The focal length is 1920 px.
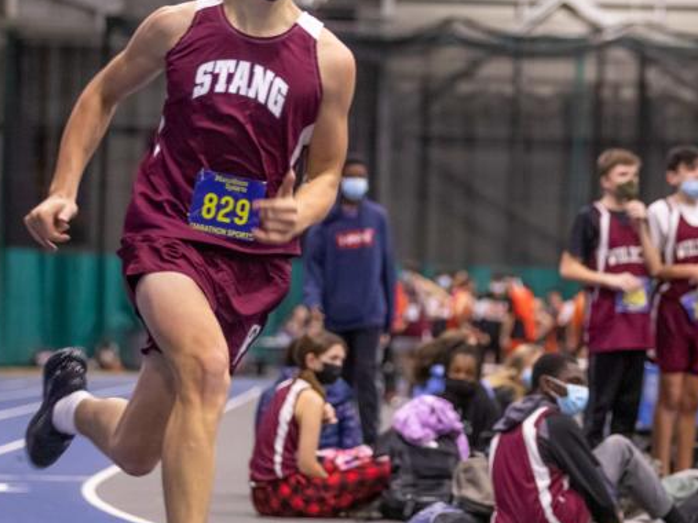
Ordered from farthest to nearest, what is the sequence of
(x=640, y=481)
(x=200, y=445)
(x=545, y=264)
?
(x=545, y=264) → (x=640, y=481) → (x=200, y=445)

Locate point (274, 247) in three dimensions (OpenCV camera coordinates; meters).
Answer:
(-0.19, -0.04, 4.94)

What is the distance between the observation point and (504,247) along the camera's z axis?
31583 mm

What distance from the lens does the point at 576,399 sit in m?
8.22

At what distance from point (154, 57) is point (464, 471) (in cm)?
391

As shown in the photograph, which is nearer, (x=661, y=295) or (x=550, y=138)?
(x=661, y=295)

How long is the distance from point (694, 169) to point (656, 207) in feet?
0.96

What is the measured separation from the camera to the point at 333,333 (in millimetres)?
10770

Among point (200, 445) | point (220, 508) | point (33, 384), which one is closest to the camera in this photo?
point (200, 445)

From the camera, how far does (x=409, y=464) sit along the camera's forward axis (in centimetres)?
933

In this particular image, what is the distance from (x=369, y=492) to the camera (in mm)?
9402

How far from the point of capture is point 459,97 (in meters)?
31.8

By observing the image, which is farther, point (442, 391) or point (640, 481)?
point (442, 391)

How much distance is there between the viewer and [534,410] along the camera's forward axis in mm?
8010

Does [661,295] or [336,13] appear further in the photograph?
[336,13]

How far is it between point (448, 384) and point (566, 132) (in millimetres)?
21600

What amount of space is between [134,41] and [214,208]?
524mm

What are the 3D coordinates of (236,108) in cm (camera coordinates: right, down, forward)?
(-29, -39, 492)

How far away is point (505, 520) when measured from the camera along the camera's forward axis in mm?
7922

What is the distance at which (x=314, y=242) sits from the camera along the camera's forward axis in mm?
11245

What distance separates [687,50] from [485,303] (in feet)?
28.5

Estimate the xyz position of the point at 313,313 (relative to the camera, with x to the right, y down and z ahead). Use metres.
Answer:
(-0.23, 0.33, 12.27)

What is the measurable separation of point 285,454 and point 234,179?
4.52m
